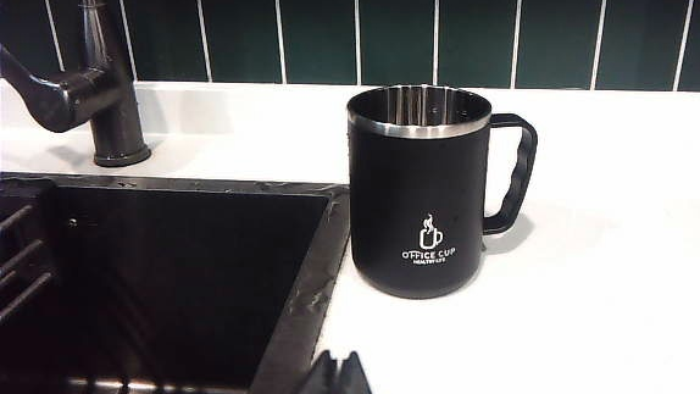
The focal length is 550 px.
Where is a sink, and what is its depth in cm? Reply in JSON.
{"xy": [170, 282], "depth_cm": 48.8}
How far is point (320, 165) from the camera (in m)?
0.515
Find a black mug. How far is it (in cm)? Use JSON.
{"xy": [420, 193], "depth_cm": 29.9}
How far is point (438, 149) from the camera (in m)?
0.290
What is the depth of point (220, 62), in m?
0.565
